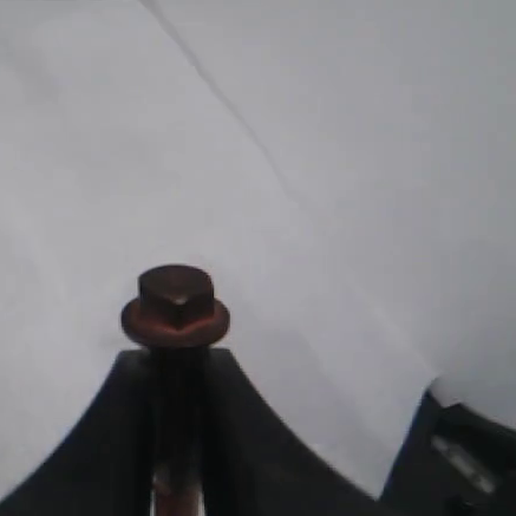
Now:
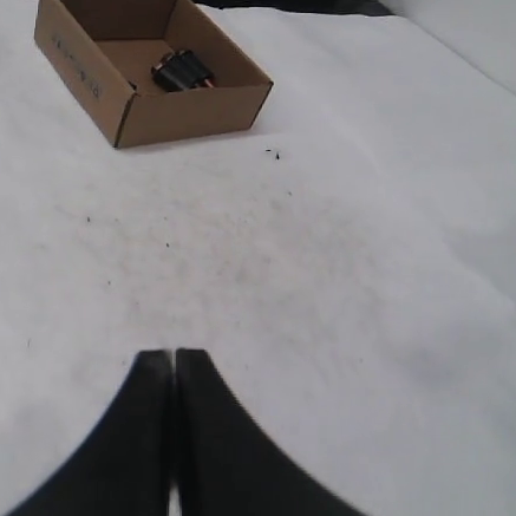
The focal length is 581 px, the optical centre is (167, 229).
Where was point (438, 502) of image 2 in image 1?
out of view
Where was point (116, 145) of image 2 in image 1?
out of view
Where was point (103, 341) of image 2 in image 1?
out of view
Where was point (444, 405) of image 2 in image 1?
out of view
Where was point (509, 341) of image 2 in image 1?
out of view
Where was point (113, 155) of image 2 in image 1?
out of view
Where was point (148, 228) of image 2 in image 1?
out of view
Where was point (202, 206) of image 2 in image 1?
out of view
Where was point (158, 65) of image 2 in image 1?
out of view
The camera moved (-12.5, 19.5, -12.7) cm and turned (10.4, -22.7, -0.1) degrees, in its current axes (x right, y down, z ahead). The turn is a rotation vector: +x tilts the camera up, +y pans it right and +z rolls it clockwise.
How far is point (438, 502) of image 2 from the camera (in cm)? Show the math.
In image 1: out of view, so can't triangulate
Depth ≈ 31.3 cm
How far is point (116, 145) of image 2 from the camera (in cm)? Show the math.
In image 1: out of view, so can't triangulate
Depth ≈ 44.0 cm
